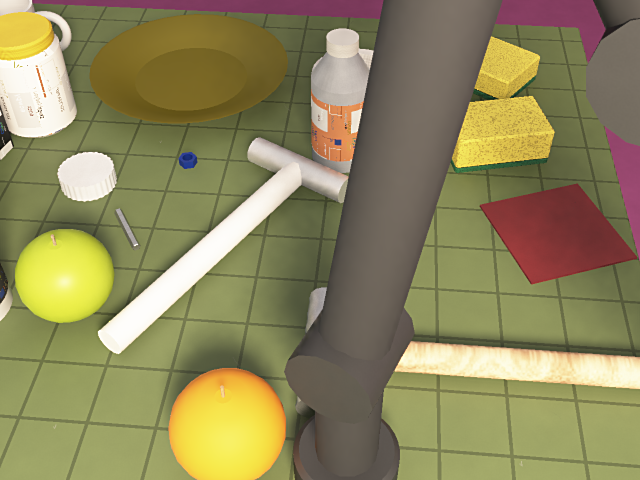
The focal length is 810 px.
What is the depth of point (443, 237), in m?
0.75
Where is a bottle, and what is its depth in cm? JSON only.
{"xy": [337, 100], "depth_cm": 75.4}
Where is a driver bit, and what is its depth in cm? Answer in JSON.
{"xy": [127, 229], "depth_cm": 74.8}
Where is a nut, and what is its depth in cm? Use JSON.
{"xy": [187, 160], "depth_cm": 83.0}
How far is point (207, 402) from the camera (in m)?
0.54
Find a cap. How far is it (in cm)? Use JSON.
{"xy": [87, 176], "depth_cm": 78.5}
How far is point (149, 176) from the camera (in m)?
0.81
